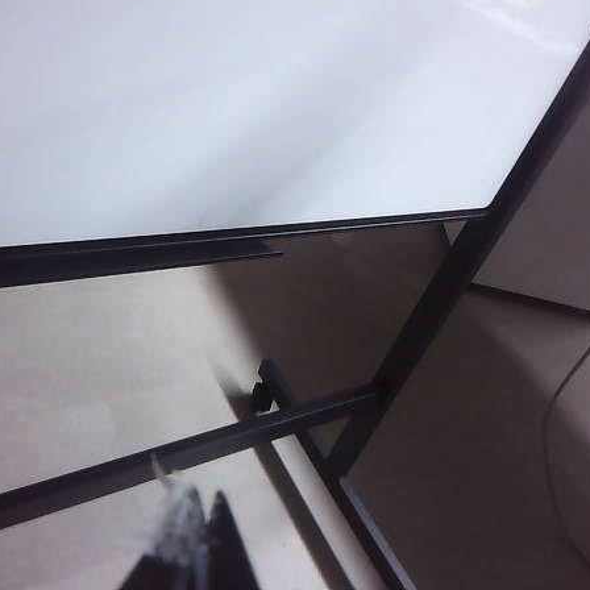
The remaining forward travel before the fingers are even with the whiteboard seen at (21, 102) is 305 millimeters.
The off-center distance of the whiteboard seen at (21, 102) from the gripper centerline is 139 millimeters left.
